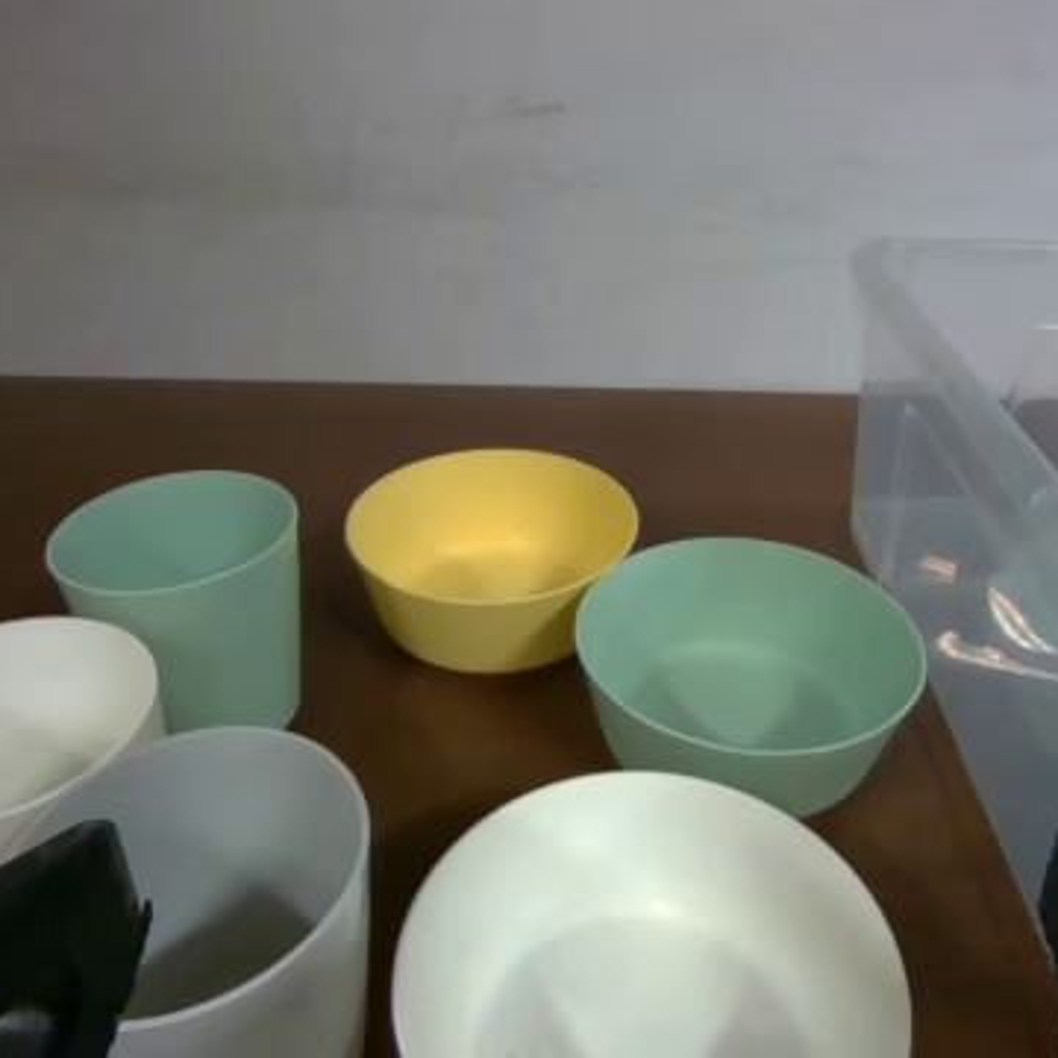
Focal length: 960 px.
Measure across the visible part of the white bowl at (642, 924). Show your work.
Physical span ≈ 11.7 cm
Opposite edges: (409, 915), (880, 915)
Span in pixels = 880 - 409 = 471 px
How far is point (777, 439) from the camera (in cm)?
57.0
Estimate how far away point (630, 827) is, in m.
0.270
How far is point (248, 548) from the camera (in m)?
0.351
